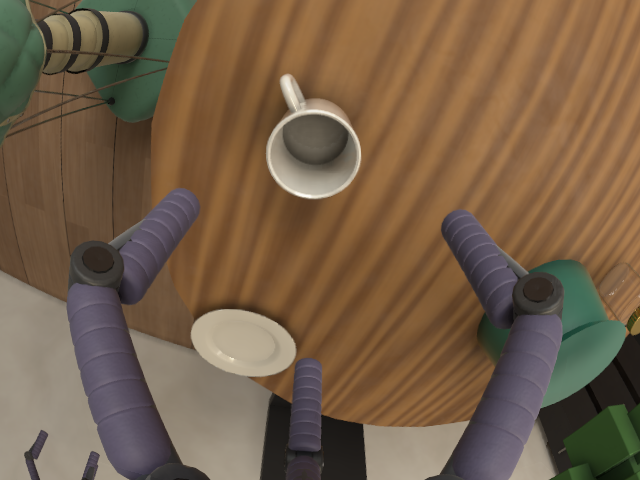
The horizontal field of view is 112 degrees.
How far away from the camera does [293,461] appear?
0.371 ft

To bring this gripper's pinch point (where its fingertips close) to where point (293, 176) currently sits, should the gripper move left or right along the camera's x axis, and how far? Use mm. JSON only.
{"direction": "left", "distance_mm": 27}

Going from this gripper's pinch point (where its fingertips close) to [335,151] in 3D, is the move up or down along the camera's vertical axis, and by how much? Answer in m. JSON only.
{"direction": "up", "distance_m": 0.121}

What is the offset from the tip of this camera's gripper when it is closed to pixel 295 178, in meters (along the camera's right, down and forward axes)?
(-0.025, -0.080, 0.217)

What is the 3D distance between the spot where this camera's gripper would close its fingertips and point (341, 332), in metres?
0.465

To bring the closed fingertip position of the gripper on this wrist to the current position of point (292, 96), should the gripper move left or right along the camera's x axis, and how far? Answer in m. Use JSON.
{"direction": "left", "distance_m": 0.024}

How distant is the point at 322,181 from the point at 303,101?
9.1cm

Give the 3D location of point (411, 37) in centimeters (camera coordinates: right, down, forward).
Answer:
(10.3, -22.8, 31.1)

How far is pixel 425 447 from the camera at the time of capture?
1750 millimetres

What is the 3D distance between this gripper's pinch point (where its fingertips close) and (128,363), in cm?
8.4

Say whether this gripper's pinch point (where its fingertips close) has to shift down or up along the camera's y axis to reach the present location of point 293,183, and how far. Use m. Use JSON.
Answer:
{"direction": "up", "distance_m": 0.073}

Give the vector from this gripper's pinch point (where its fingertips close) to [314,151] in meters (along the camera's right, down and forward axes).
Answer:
(-0.005, -0.121, 0.255)

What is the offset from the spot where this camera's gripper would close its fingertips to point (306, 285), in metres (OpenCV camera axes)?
(-0.020, 0.056, 0.378)

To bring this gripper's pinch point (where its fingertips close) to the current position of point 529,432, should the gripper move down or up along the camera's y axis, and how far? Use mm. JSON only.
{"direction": "down", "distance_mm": 24}

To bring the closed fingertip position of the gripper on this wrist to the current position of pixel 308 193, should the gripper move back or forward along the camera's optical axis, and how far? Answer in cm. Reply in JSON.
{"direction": "forward", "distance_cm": 19.8}

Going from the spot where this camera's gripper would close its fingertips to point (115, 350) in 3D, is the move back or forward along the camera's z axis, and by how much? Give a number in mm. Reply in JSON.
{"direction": "back", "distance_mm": 75}

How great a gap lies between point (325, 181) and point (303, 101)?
92 millimetres

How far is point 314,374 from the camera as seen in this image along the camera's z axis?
14.8cm

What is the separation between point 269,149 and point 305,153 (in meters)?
0.095

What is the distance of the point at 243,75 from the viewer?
33.8 centimetres
